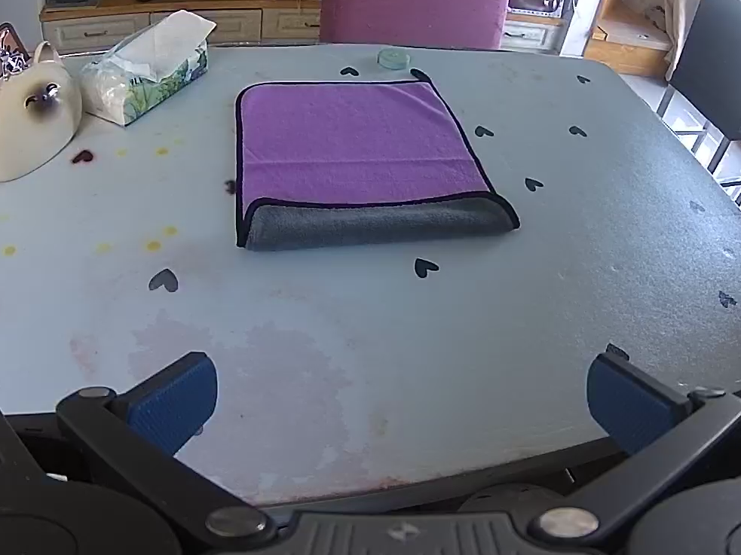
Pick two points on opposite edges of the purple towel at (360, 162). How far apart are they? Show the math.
Physical size ≈ 29.0 cm
Endpoints: (237, 166), (476, 159)
Size in pixels = √((476 - 237)² + (166 - 159)²) = 239 px
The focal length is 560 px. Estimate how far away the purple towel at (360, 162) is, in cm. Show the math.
Distance from the camera = focal length · physical size / size in pixels = 560 · 29.0 / 239 = 67.9 cm
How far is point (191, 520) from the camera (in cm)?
6.1
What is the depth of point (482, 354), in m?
0.490
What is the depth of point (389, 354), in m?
0.476
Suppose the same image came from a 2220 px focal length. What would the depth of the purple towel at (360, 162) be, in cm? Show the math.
Distance from the camera = focal length · physical size / size in pixels = 2220 · 29.0 / 239 = 269.4 cm
